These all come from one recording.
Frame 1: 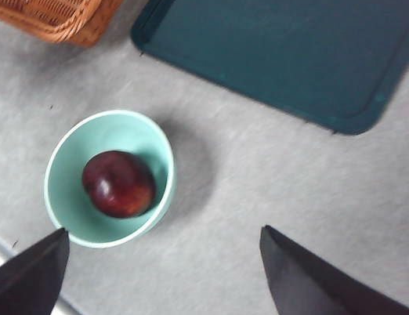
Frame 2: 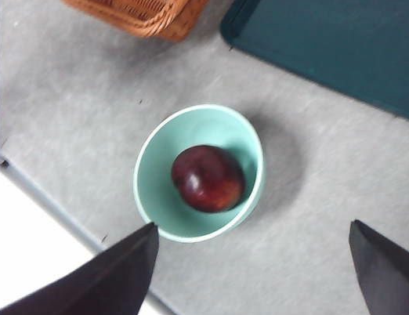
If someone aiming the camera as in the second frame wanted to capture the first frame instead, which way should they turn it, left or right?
right

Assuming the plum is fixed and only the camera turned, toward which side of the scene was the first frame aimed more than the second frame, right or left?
right

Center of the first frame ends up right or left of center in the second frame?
right

